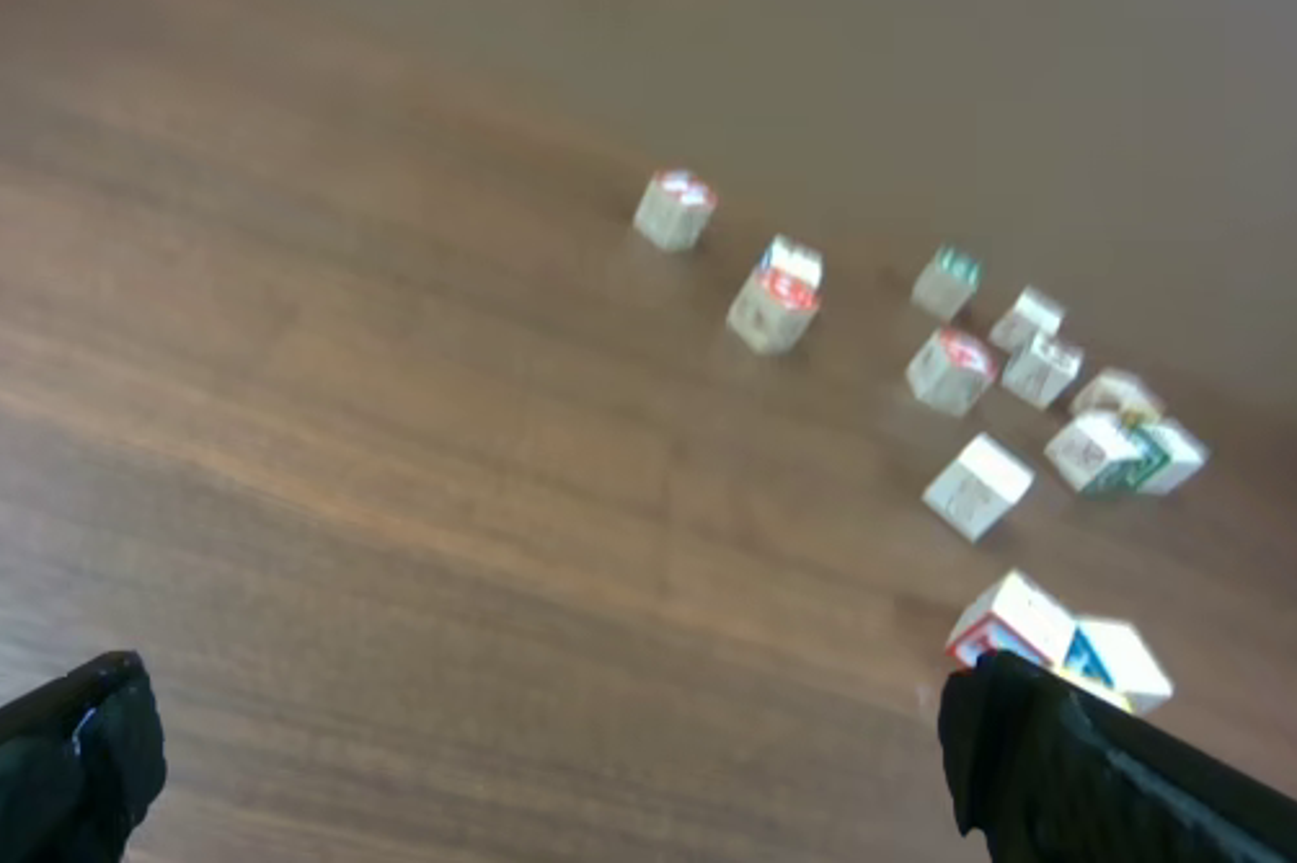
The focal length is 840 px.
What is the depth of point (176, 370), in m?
0.287
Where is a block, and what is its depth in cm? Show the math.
Pixel: (985, 479)
Opposite edges: (948, 520), (1008, 456)
Apparent size = sqrt((1008 - 948)**2 + (520 - 456)**2) = 88 px
Actual size ~ 4.0 cm
Distance from the camera = focal length * actual size / apparent size = 840 * 4.0 / 88 = 38.2 cm
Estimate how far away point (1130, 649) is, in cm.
31.7
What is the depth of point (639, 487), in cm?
33.0
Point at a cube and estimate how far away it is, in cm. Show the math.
Pixel: (952, 370)
Opposite edges: (926, 402), (979, 338)
Apparent size = sqrt((979 - 926)**2 + (402 - 338)**2) = 83 px
Actual size ~ 4.7 cm
Distance from the camera = focal length * actual size / apparent size = 840 * 4.7 / 83 = 47.6 cm
